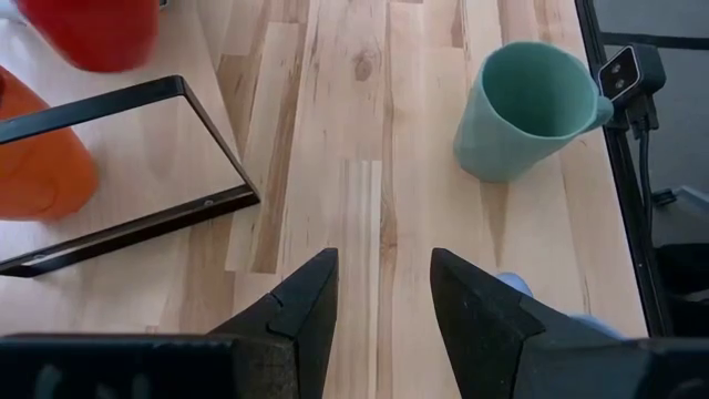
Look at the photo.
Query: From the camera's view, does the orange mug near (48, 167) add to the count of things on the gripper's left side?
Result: Yes
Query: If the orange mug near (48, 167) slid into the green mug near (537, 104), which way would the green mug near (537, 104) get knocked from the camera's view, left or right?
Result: Right
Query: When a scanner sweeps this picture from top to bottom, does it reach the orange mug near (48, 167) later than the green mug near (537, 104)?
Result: Yes
